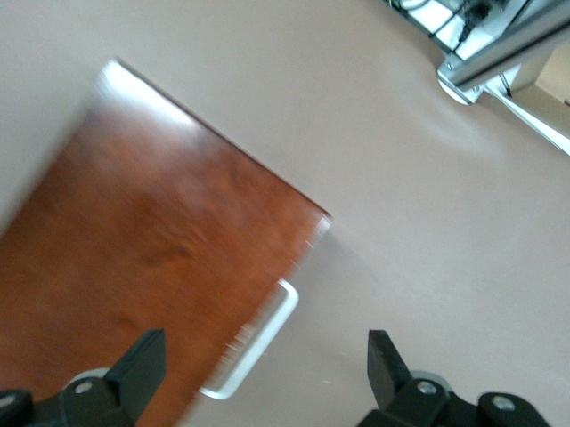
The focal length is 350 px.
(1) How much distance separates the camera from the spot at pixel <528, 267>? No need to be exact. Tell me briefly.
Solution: Relative to the camera, the spot at pixel <528, 267> sits at a depth of 60 centimeters.
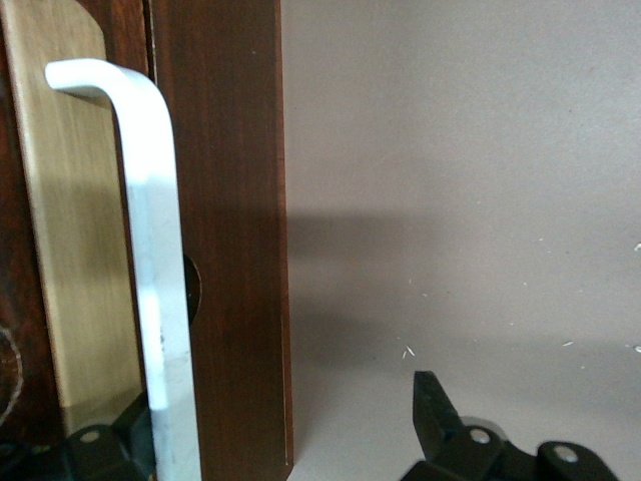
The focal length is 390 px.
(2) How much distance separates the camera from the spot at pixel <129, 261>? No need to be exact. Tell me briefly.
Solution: Relative to the camera, the spot at pixel <129, 261> sits at a depth of 14 centimeters.
